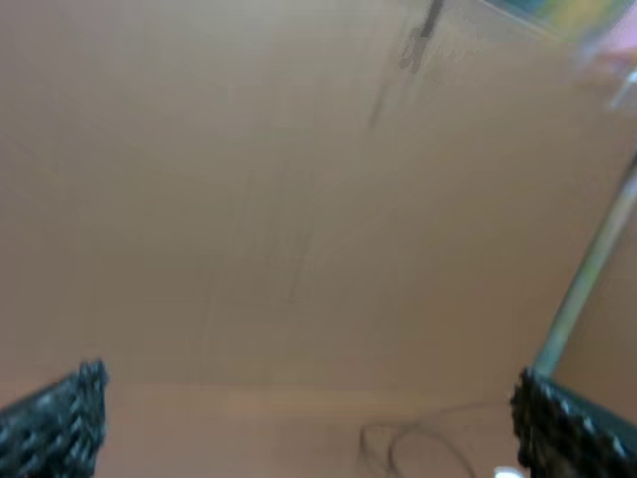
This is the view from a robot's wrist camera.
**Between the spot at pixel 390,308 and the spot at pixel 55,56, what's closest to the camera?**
The spot at pixel 55,56

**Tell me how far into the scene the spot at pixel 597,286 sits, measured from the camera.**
Roughly 103.8 cm

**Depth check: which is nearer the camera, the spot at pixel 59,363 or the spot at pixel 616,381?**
The spot at pixel 59,363

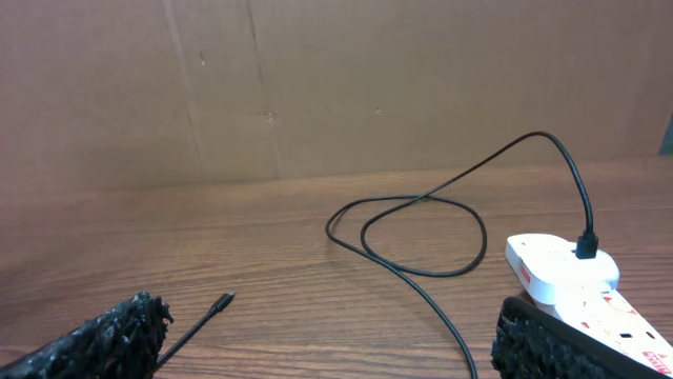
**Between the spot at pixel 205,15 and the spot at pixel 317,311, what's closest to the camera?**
The spot at pixel 317,311

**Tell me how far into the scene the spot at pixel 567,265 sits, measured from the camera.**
Roughly 27.9 cm

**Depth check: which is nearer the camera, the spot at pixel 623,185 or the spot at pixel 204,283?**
The spot at pixel 204,283

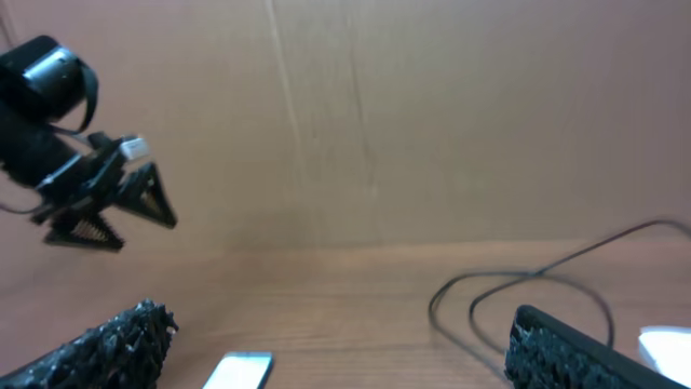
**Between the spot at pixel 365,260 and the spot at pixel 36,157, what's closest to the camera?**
The spot at pixel 36,157

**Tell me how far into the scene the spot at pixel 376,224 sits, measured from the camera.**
Roughly 68.5 cm

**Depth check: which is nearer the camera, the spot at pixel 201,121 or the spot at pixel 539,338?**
The spot at pixel 539,338

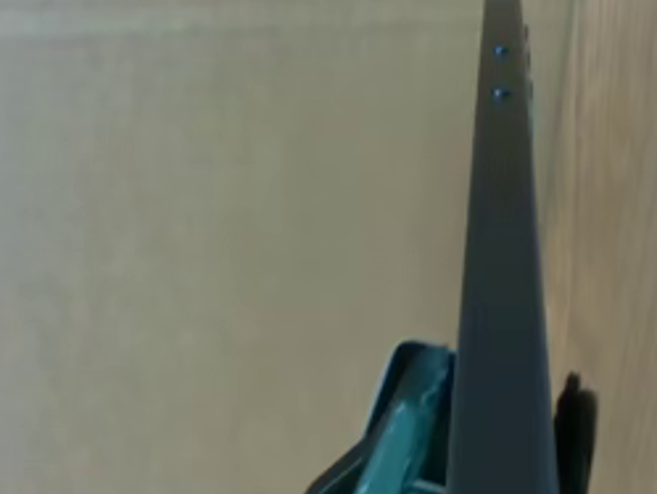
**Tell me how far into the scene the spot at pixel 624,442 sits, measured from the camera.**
Roughly 61.9 cm

